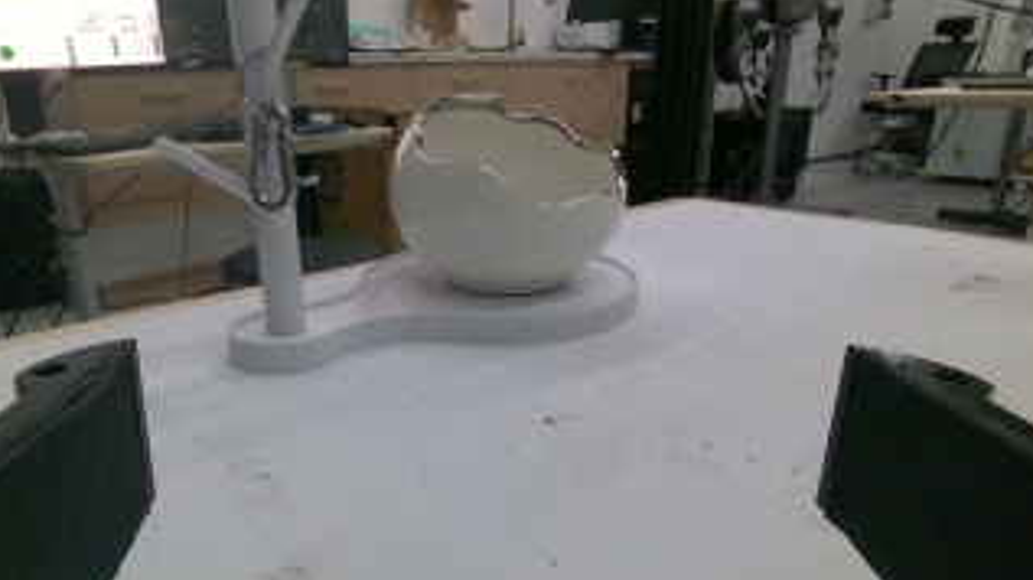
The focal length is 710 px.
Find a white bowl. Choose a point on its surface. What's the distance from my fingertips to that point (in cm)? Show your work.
Where the fingertips would meet: at (474, 379), depth ≈ 11.4 cm
White bowl: at (506, 190), depth ≈ 35.5 cm
Ahead = object depth − fingertip depth = 35.5 − 11.4 = 24.1 cm
Right of the fingertips ≈ 3.7 cm
Down from the fingertips ≈ -7.9 cm
Total distance = √(ahead² + right² + down²) = √(24.1² + 3.7² + (-7.9)²) = 25.6 cm
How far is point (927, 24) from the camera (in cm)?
442.5
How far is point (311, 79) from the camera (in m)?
2.547
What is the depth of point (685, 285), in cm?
45.9
